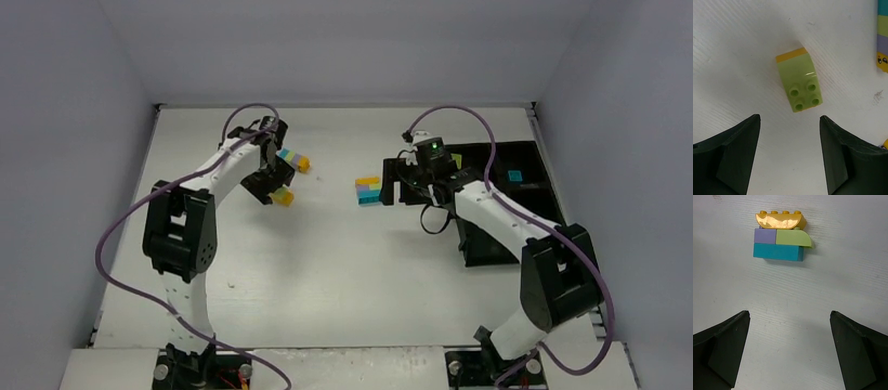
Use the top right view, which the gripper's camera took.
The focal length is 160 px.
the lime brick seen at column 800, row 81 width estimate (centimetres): 3
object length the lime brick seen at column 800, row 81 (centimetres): 6
